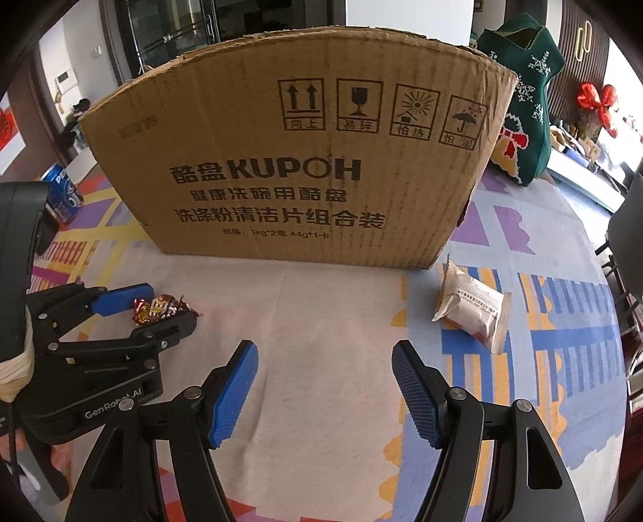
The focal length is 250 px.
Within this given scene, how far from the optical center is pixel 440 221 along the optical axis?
0.417 ft

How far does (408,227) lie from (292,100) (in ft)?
0.307

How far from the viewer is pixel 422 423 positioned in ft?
0.241

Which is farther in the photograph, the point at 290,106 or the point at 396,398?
the point at 396,398

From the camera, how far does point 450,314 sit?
0.468 ft

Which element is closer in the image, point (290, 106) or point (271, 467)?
point (290, 106)

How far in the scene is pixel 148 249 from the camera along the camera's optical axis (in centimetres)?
20.3

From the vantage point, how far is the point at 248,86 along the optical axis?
71 mm

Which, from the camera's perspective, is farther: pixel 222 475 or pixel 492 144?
pixel 222 475

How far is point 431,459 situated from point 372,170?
0.547 feet

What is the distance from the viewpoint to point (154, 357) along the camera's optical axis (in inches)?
3.96

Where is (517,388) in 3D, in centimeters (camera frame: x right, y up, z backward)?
(14.0, -8.1, -12.6)

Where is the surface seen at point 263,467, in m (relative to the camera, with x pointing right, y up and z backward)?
(-0.037, -0.114, -0.113)

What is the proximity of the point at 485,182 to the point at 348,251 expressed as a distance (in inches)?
8.42

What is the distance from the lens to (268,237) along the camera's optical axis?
159 mm

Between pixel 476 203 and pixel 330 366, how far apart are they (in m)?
0.218

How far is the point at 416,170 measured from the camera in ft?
0.328
